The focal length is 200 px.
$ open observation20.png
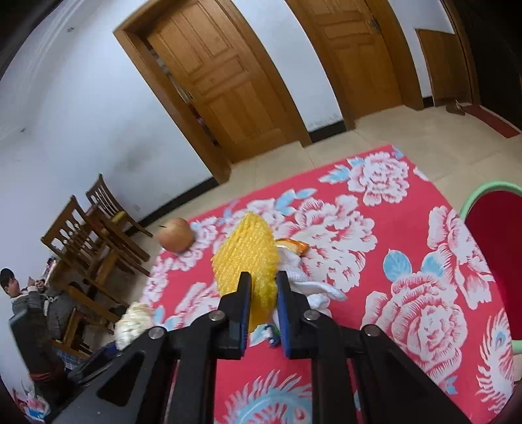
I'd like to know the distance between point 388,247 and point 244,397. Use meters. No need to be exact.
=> 0.2 m
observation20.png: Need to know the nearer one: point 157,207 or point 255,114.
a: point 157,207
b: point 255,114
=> b
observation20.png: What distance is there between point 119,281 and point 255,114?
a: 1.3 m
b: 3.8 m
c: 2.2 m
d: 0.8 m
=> c
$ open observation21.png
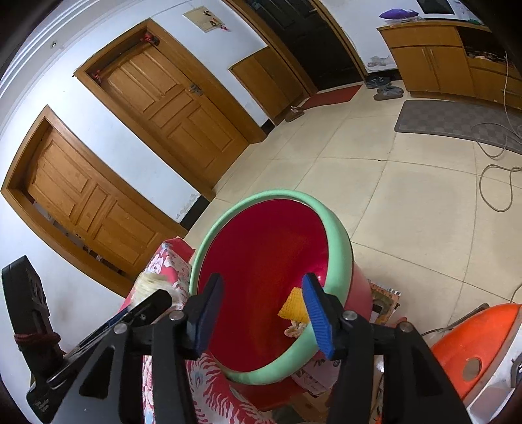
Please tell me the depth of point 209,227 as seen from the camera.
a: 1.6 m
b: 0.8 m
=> a
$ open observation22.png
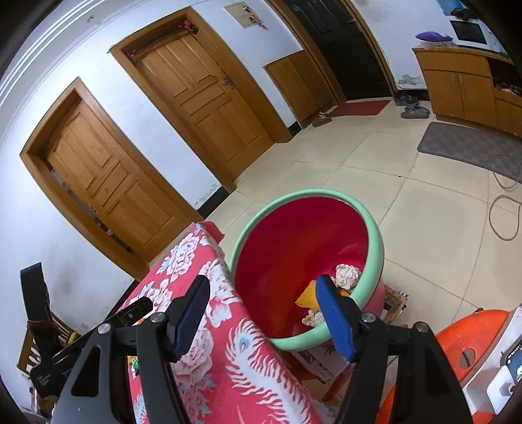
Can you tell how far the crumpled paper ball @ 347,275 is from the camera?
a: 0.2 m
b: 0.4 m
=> b
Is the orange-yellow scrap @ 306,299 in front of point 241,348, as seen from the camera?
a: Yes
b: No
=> b
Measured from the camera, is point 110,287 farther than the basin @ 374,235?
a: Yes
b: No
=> a
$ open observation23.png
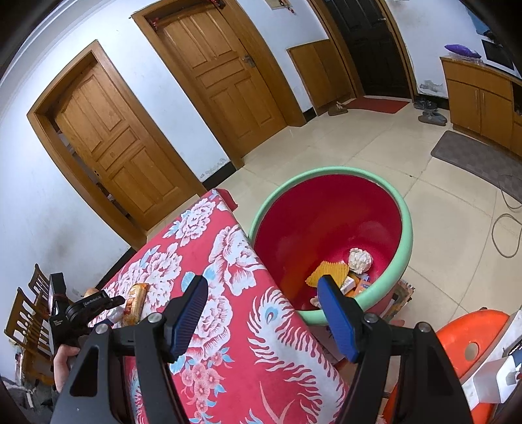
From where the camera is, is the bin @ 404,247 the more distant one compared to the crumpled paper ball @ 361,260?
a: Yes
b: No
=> b
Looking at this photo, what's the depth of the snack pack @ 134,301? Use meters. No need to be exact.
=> 0.3 m
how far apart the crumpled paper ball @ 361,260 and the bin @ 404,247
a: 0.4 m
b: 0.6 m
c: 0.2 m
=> c
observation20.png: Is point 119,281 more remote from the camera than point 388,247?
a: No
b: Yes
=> b
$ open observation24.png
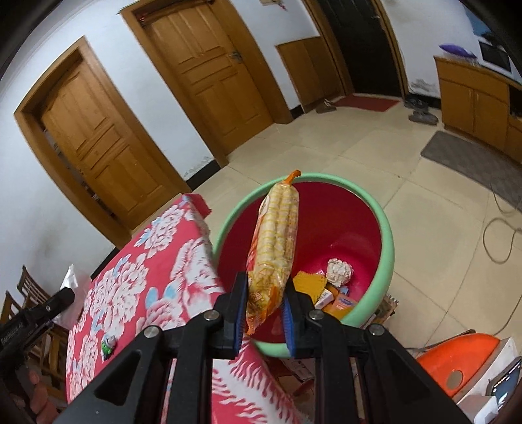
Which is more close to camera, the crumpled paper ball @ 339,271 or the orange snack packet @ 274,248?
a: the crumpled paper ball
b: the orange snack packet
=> b
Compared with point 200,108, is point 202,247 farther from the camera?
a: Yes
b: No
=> b
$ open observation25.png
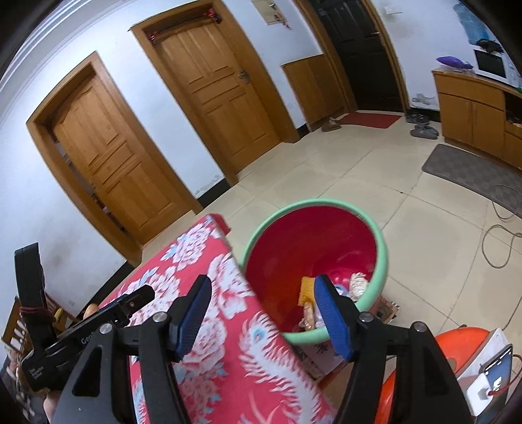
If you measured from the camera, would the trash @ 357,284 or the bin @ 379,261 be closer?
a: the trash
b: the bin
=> b
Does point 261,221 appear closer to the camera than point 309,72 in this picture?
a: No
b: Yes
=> b
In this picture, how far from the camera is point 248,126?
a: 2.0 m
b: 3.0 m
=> a
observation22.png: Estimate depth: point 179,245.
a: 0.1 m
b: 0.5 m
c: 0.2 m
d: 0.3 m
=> b
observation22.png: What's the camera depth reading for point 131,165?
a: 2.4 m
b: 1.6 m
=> b
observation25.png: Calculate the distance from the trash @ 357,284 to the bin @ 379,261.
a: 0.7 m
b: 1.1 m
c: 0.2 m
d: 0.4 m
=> c
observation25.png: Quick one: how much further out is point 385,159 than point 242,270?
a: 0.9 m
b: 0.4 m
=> a
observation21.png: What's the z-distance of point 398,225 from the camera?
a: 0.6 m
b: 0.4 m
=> a
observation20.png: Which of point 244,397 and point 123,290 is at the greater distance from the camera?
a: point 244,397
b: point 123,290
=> b
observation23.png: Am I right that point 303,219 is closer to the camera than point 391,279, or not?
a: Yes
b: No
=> b
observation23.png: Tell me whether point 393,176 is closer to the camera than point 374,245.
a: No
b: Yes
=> a
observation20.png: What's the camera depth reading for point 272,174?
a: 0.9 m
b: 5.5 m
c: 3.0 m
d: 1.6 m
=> d
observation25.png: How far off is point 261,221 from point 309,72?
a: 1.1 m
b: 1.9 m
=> b
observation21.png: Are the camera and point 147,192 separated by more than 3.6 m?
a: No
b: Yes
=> a
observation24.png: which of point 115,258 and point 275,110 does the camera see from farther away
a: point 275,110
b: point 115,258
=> a
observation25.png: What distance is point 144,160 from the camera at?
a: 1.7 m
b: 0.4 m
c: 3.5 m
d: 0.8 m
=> a
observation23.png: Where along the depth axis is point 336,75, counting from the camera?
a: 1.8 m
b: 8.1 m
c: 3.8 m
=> a
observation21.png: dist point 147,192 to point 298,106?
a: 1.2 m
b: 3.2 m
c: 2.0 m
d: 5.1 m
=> c
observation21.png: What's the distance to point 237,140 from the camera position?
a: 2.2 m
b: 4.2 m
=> a
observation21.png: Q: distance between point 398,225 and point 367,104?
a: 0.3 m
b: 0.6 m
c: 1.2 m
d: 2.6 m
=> c
